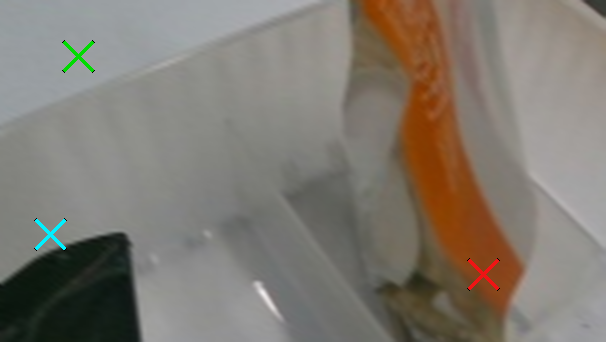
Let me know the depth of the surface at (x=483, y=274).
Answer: around 157 millimetres
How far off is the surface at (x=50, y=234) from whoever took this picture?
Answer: around 242 millimetres
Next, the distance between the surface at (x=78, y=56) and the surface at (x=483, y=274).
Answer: around 292 millimetres
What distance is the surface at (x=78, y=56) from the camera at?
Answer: around 376 millimetres
